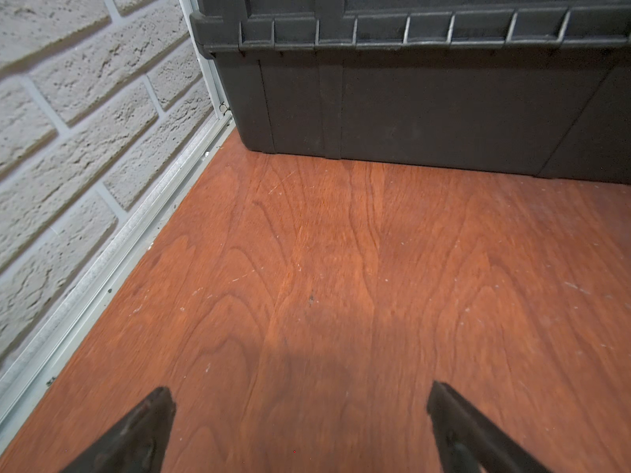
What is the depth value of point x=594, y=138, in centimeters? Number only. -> 19.5
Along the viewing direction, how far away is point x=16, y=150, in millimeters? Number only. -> 194
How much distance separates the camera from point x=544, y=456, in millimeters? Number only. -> 126
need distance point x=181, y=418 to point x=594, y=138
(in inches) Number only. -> 12.5
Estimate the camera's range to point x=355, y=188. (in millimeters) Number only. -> 246
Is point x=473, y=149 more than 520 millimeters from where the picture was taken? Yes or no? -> No.
